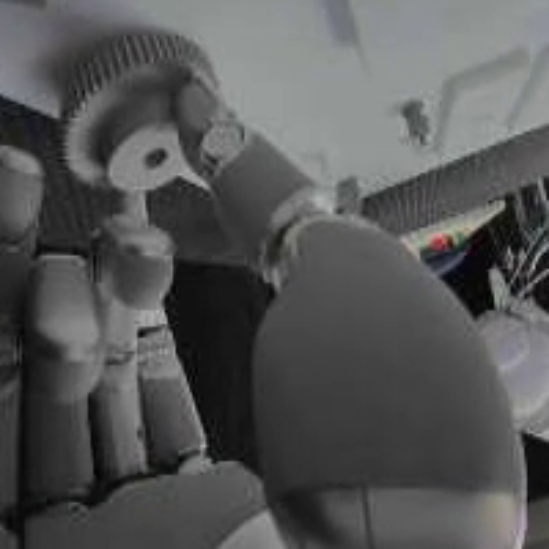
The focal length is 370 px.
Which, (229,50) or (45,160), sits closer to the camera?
(229,50)

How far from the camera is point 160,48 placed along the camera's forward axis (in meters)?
0.10

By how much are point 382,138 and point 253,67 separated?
0.13 meters

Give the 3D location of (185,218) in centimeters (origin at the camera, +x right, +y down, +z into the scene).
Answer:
(-7.0, -3.6, 28.5)

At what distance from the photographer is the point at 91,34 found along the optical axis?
0.10 metres

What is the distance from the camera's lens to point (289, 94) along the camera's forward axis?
0.533 ft

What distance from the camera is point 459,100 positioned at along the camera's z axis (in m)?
0.20

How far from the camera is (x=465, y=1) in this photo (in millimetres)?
113

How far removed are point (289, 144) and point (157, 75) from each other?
0.11 m

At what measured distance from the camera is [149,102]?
0.11m

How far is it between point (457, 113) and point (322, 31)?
0.13 meters

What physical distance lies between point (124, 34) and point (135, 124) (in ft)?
0.08

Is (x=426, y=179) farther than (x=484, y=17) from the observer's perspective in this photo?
Yes

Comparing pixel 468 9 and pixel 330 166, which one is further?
pixel 330 166

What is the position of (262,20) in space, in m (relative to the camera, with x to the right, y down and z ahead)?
(-0.002, -0.069, 0.115)

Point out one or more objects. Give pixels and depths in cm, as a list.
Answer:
- toothed round gear (133, 122): 11.4 cm

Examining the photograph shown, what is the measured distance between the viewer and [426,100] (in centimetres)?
20.4

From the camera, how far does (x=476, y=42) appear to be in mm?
155
